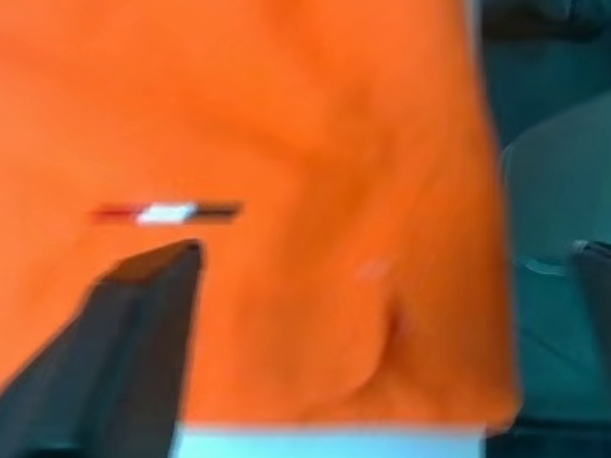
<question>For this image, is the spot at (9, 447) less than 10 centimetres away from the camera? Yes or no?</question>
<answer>Yes.</answer>
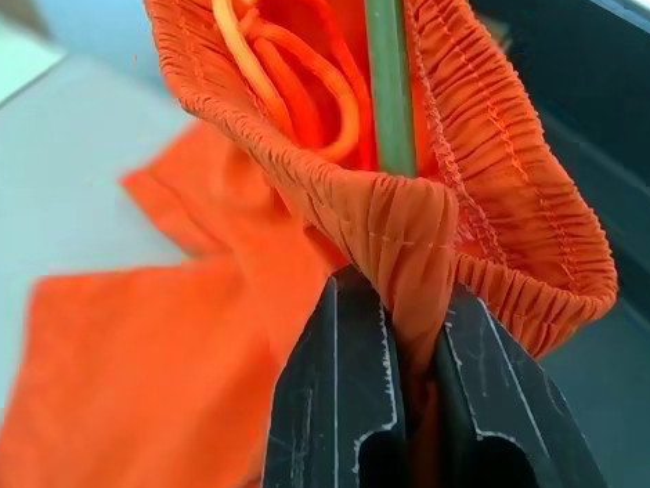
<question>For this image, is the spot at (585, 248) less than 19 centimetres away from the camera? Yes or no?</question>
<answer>Yes.</answer>
